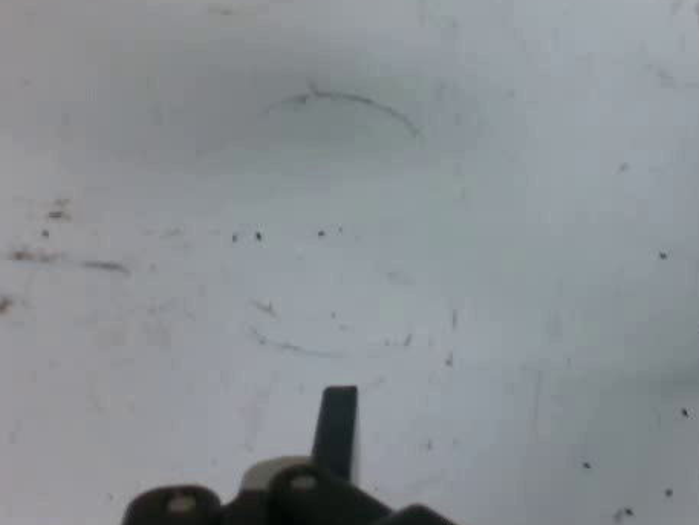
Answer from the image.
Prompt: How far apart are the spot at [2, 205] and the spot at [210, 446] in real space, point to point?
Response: 0.126 metres

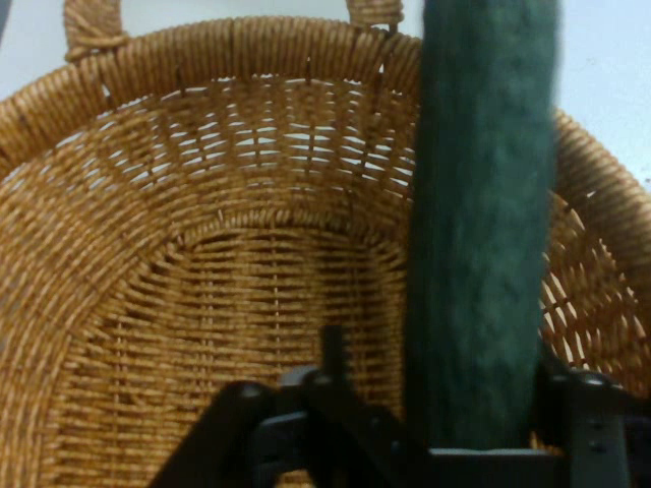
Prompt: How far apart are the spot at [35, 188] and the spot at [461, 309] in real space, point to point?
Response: 0.162 metres

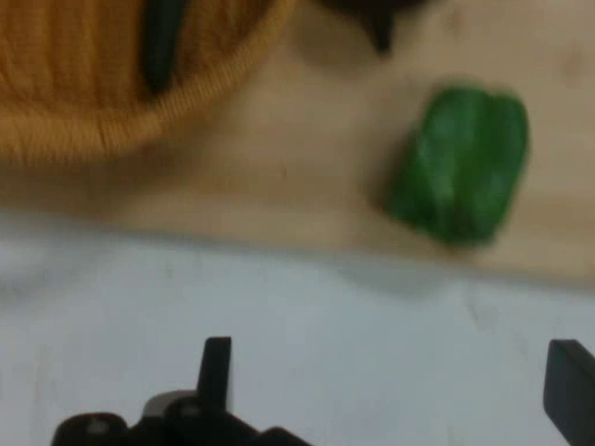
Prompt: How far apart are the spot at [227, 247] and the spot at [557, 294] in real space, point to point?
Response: 0.195 metres

